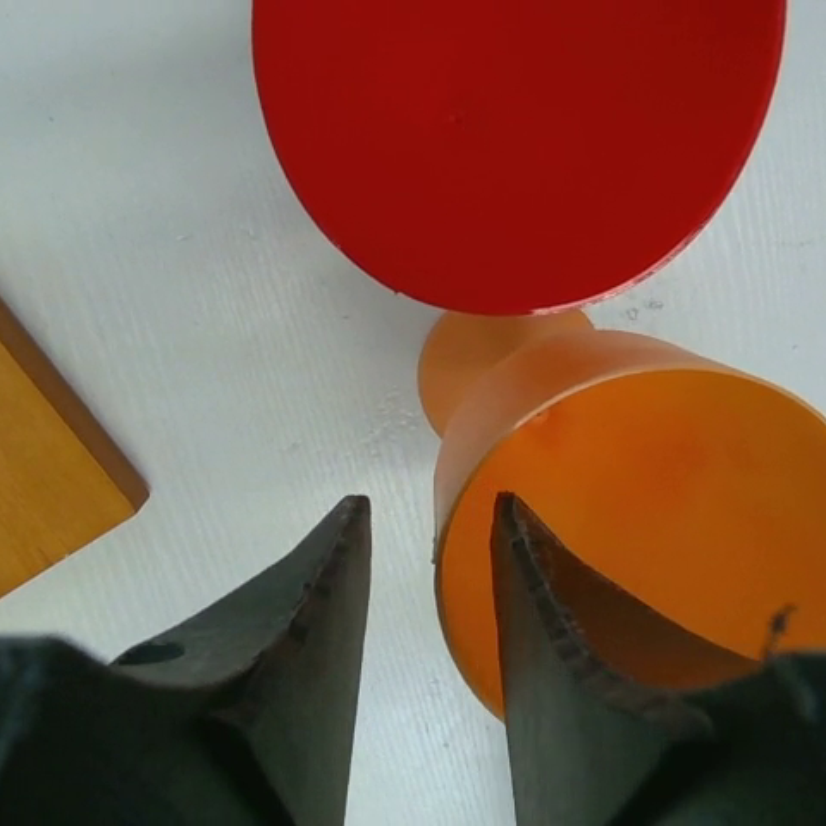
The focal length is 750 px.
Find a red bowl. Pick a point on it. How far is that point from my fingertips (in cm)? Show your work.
Where the fingertips would meet: pixel (431, 508), depth ≈ 14.9 cm
Red bowl: pixel (515, 136), depth ≈ 11.7 cm
Ahead = object depth − fingertip depth = 11.7 − 14.9 = -3.2 cm
Right of the fingertips ≈ 1.3 cm
Down from the fingertips ≈ -6.2 cm
Straight-line distance = √(ahead² + right² + down²) = √((-3.2)² + 1.3² + (-6.2)²) = 7.1 cm
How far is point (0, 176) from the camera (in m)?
0.264
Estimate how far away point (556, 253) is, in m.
0.121
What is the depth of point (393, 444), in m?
0.303
